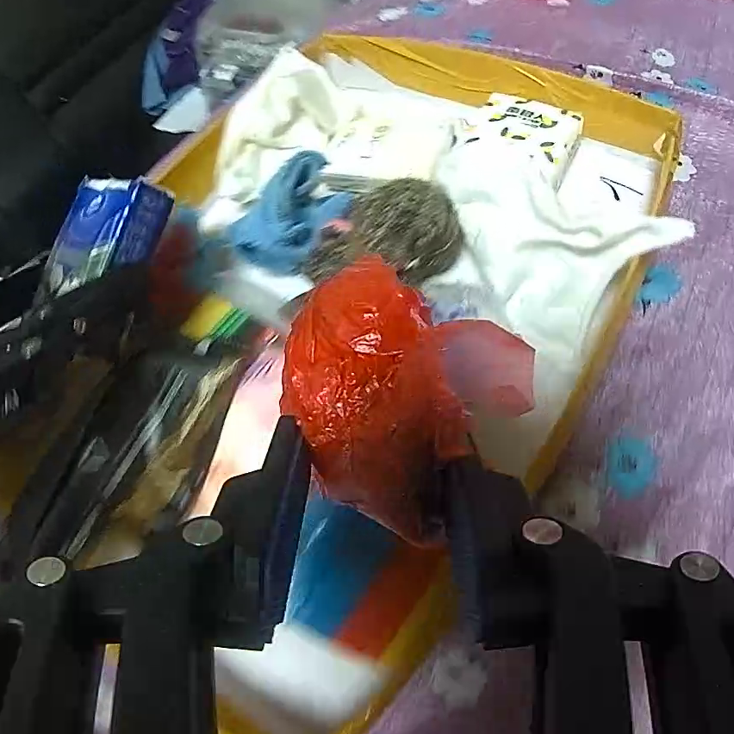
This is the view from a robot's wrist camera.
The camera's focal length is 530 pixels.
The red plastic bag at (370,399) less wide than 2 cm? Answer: No.
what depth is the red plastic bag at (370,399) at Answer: 11.2 cm.
